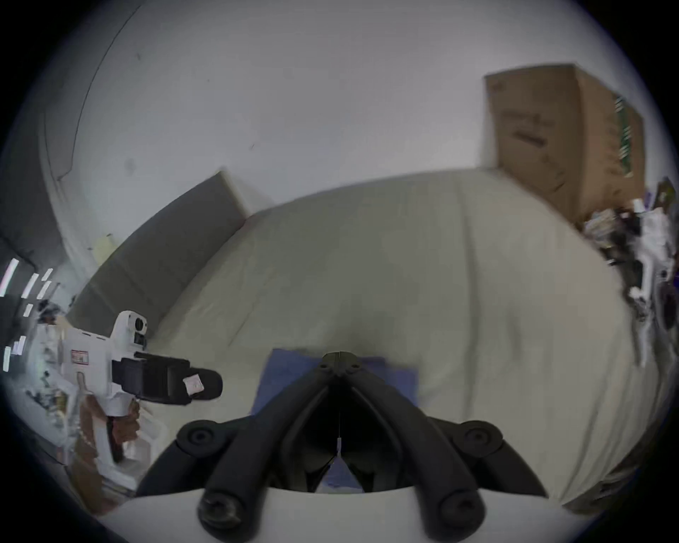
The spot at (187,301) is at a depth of 649 mm.
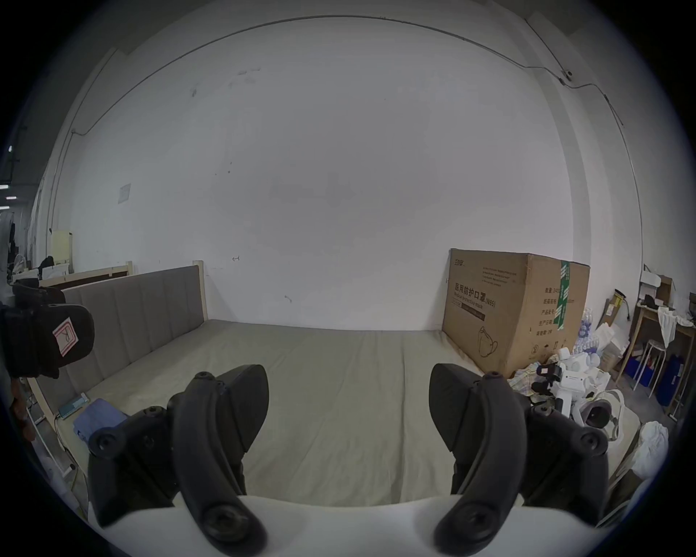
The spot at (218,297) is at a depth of 1125 mm.
